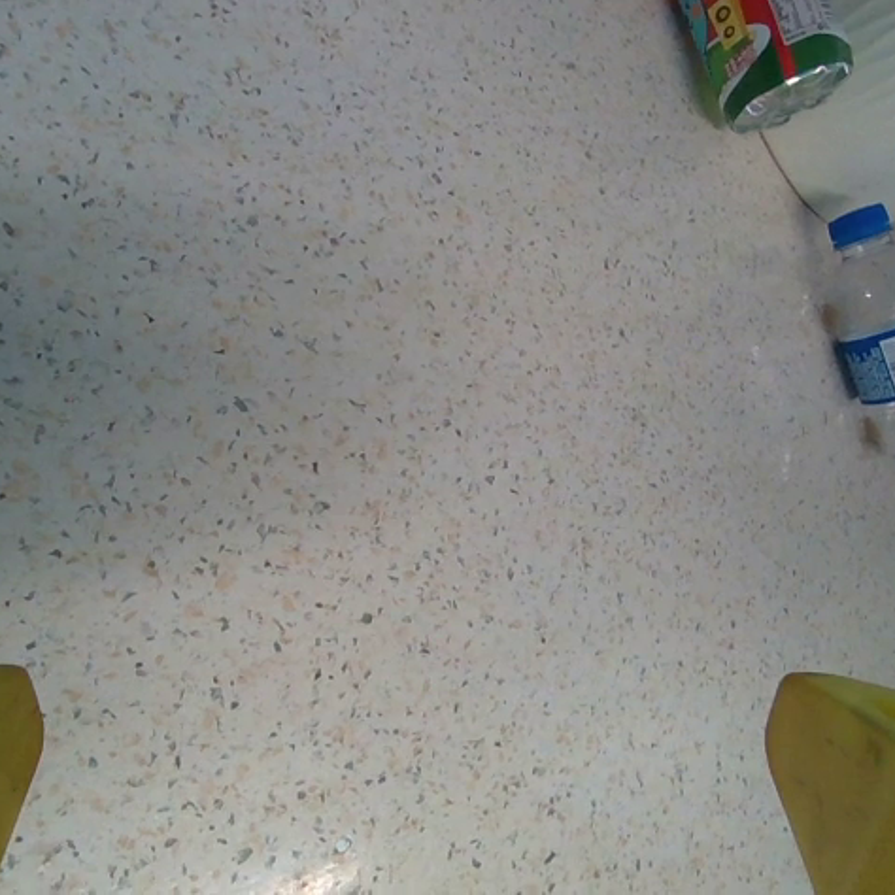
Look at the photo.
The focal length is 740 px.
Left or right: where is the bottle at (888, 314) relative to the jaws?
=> right
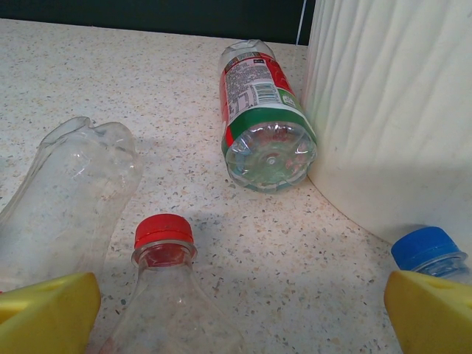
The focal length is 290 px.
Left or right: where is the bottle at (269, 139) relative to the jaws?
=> right
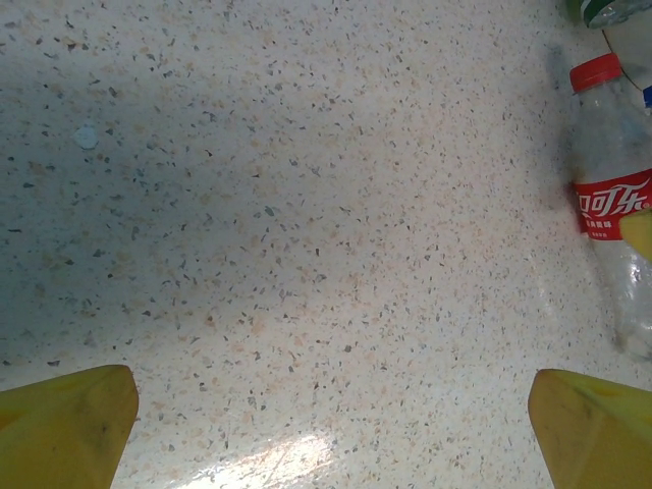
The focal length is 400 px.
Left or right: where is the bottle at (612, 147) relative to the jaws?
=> right
